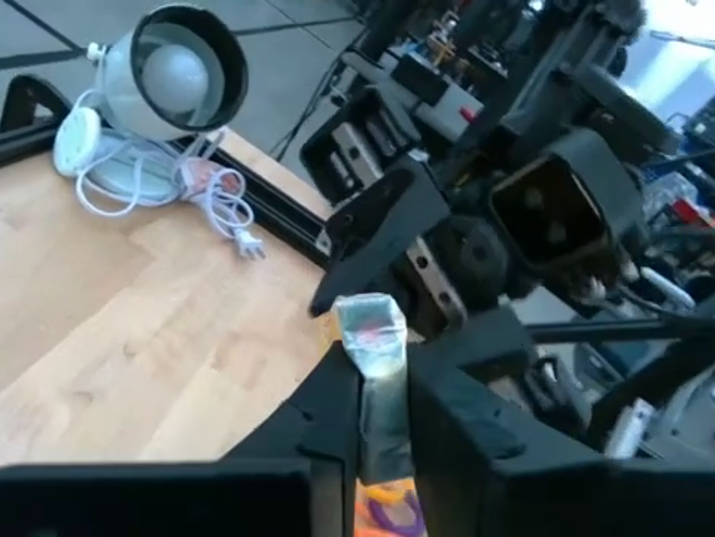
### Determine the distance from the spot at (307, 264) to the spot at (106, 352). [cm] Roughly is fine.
28 cm

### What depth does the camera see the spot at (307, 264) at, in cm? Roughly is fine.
60 cm

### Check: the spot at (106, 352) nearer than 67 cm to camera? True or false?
true

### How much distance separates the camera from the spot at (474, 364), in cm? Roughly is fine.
21 cm

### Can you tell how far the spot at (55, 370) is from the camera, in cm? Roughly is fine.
33 cm

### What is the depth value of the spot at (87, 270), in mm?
401 mm

